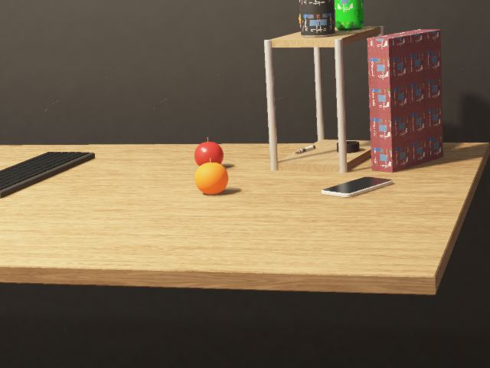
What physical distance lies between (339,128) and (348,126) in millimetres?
575

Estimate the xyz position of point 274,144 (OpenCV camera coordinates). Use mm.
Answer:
(64, -86, 2596)

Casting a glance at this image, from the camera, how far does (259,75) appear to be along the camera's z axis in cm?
312.6

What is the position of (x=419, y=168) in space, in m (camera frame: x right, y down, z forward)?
(0.375, -0.034, 2.545)

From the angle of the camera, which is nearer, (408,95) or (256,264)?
(256,264)

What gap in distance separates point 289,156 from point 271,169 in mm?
86

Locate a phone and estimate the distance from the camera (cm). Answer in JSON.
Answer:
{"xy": [357, 187], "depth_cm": 235.6}

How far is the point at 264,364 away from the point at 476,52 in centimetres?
103.6

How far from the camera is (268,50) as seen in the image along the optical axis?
8.376 ft

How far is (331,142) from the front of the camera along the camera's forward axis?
111.01 inches

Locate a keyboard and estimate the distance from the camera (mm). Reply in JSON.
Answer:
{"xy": [39, 169], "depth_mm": 2680}

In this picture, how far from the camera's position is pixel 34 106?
332.0cm

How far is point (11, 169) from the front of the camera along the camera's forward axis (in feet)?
8.90

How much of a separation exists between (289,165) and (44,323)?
3.890 feet

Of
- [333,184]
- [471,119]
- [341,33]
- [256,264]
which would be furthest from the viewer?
[471,119]

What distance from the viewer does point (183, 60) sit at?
317.4 cm

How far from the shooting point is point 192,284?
187.6 cm

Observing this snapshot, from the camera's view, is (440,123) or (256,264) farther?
(440,123)

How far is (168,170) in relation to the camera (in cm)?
267.4
